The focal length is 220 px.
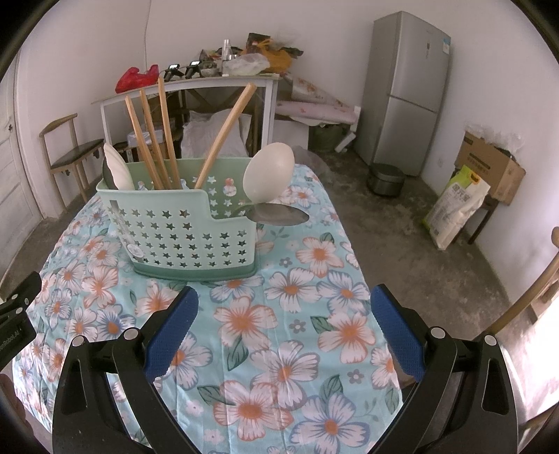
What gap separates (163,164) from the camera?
197 mm

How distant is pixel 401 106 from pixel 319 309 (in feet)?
6.126

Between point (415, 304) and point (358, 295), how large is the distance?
794 millimetres

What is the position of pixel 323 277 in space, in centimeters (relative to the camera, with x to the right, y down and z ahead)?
(4.8, 6.0, 26.4)

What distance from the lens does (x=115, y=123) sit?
1385 mm

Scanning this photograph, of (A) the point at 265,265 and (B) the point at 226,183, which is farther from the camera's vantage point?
(A) the point at 265,265

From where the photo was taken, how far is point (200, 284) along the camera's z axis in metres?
0.242

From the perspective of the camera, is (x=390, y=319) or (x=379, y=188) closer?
(x=390, y=319)

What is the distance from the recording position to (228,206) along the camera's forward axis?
0.254 metres

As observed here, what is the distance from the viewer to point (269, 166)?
0.164 m

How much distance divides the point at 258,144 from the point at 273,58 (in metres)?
0.756

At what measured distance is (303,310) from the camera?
230 mm

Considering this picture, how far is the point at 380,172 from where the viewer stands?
4.514 feet

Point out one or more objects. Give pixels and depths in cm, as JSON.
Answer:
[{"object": "metal spoon", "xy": [280, 215], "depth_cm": 17.0}, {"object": "mint-green utensil caddy", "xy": [182, 238], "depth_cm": 20.1}, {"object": "white spoon", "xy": [117, 168], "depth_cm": 14.9}, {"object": "grey fridge", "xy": [409, 91], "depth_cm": 128.6}, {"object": "sack", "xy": [458, 206], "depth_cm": 94.9}, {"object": "floral tablecloth", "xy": [297, 314], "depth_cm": 22.5}]

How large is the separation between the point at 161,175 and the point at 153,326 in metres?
0.187

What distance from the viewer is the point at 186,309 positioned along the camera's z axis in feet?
0.290

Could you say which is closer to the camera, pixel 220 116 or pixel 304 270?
pixel 304 270

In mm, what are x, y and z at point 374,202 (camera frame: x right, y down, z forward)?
(614, -189, 1389)
